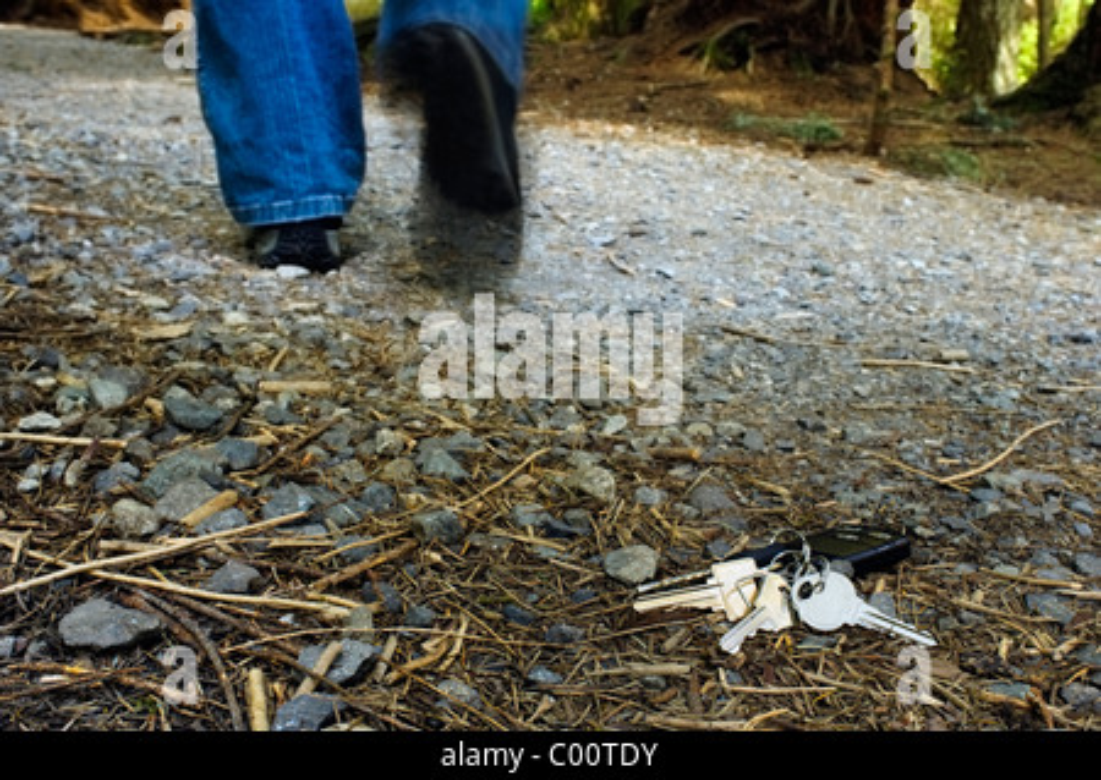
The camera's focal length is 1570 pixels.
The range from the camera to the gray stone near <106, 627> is 572 mm.
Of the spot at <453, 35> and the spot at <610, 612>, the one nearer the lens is the spot at <610, 612>.
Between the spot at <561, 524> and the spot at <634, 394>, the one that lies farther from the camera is the spot at <634, 394>.
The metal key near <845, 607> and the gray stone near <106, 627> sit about 280 mm from each other.
